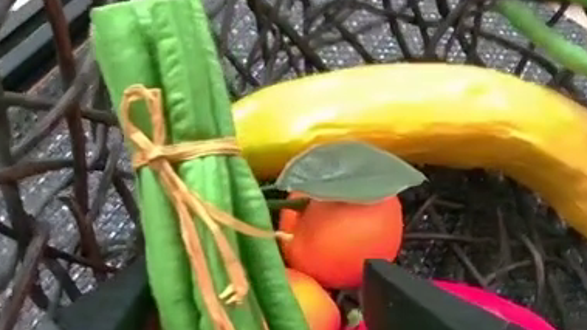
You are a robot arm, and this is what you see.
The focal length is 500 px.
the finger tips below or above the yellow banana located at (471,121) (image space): below
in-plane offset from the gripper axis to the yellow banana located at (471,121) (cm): 7.2 to the right, 2.1 up
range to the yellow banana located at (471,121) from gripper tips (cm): 10.3
